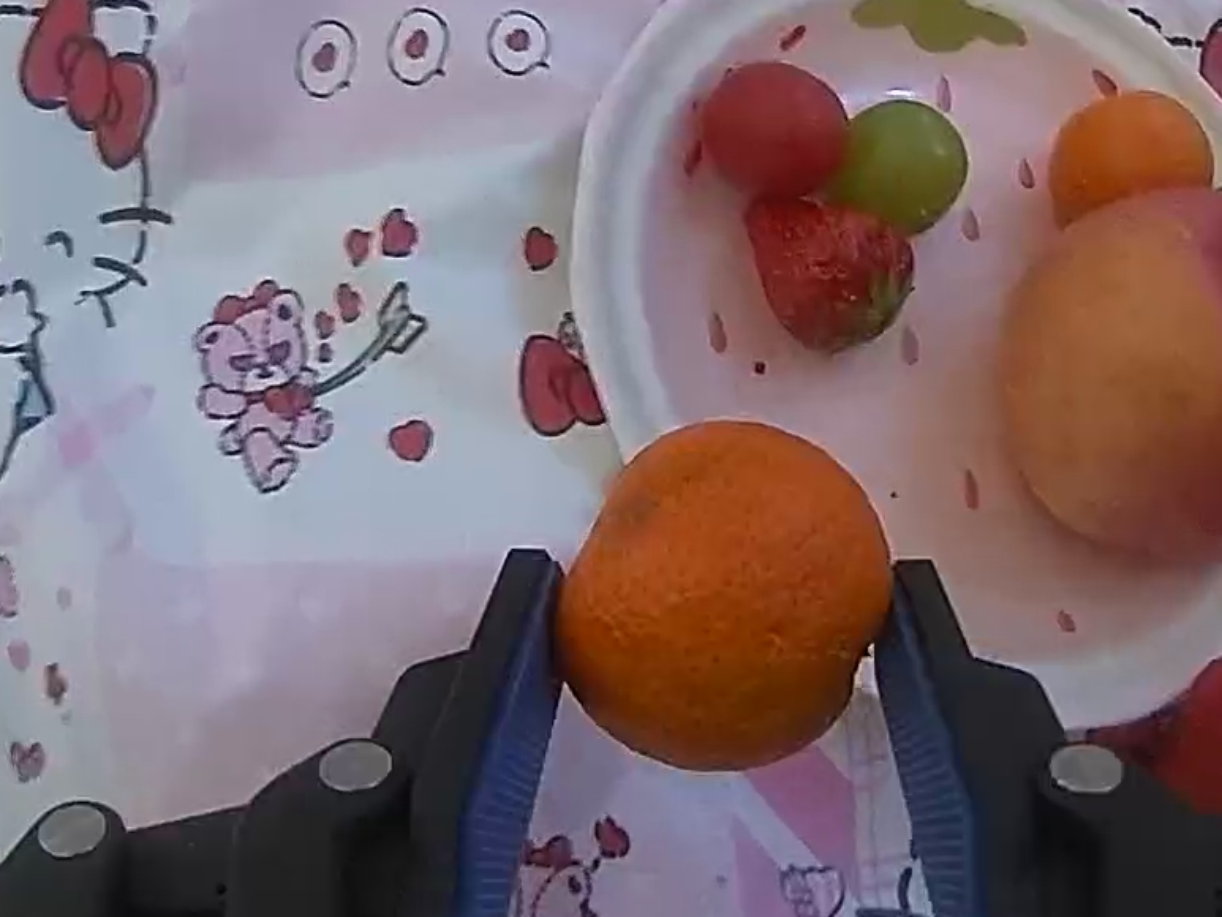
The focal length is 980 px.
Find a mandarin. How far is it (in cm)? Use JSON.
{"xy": [723, 596], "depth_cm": 9.9}
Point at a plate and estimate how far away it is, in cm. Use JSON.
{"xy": [625, 272], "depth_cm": 19.3}
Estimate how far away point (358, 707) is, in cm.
15.0
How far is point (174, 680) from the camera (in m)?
0.143
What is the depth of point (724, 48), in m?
0.221
